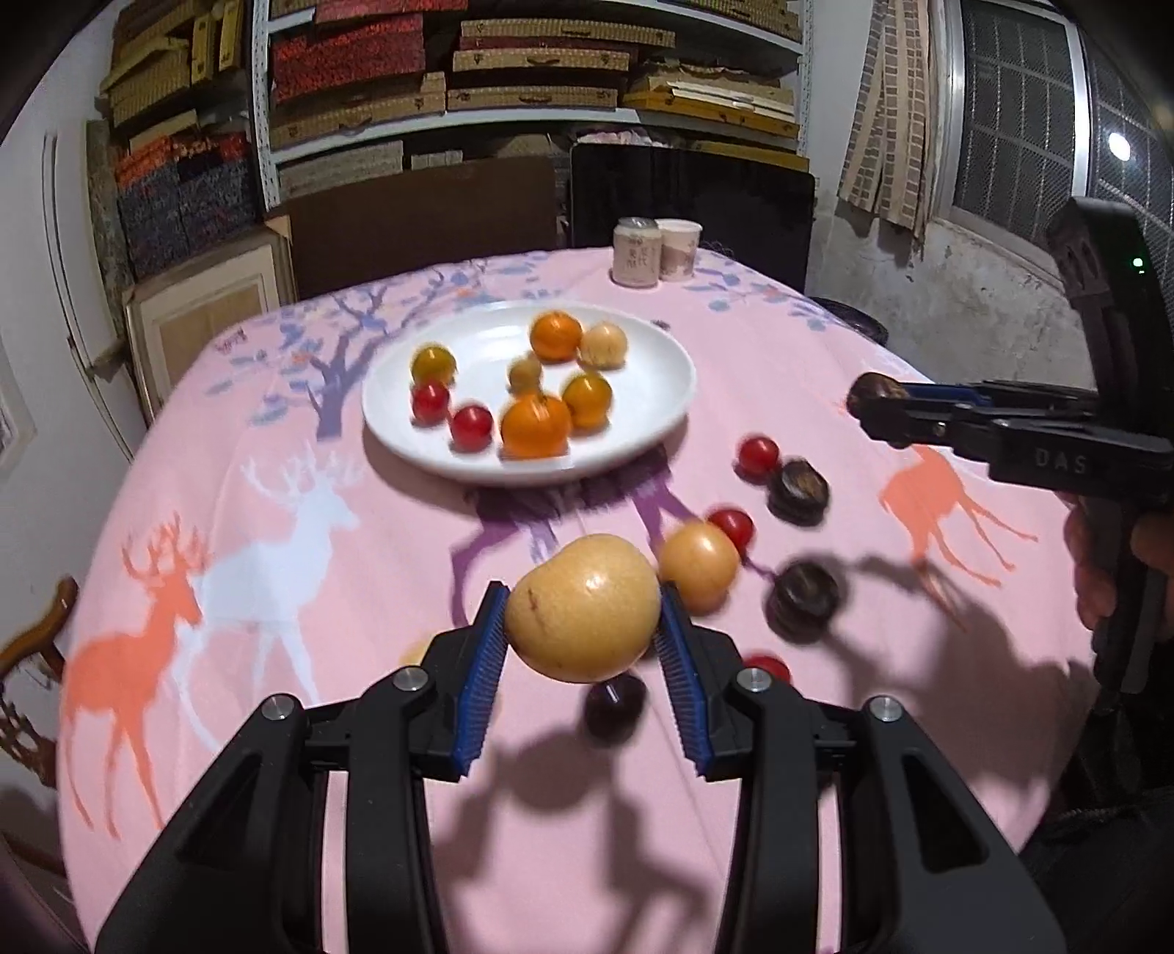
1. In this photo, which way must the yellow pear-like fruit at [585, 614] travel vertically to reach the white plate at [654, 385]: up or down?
up
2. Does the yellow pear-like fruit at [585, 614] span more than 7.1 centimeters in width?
No.
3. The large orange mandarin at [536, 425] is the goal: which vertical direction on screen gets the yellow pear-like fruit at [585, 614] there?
up
